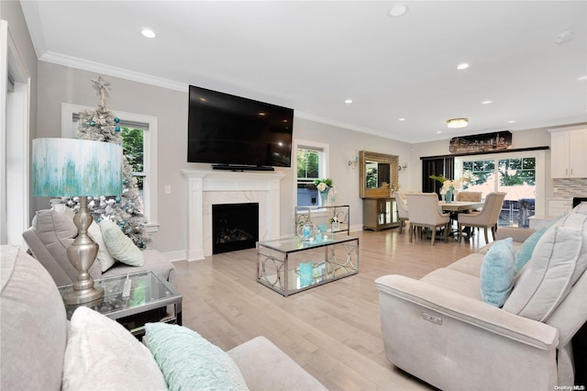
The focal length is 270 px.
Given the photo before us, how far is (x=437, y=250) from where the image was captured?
4652mm

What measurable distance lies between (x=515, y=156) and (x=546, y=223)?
5.00m

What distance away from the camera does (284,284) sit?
2.68 meters

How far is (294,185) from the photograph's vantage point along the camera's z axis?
5566 millimetres

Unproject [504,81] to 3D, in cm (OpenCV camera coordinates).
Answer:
(307, -166, 386)

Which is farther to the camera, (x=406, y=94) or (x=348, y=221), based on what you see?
(x=348, y=221)

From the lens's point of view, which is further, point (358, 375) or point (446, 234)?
point (446, 234)

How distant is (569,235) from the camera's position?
44.4 inches

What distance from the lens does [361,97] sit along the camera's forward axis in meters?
4.64

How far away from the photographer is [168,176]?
398cm

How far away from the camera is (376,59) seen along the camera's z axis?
10.6ft

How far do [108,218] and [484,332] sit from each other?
11.0ft

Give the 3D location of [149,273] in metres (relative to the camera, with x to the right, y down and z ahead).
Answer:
(-1.04, 0.56, 1.92)

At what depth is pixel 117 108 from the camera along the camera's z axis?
3549 millimetres

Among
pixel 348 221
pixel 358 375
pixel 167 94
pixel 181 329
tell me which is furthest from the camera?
pixel 348 221

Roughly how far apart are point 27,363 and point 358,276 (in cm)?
321

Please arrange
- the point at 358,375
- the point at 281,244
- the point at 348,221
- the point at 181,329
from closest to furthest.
the point at 181,329 < the point at 358,375 < the point at 281,244 < the point at 348,221

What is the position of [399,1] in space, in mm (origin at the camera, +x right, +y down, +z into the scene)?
(884, -1619, 2223)

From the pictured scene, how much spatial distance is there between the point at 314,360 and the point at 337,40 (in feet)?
9.67

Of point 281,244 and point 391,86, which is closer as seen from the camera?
point 281,244

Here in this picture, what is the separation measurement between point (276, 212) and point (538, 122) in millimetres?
6517

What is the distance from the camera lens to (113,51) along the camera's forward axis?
10.2 ft

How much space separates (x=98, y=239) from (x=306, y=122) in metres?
4.46
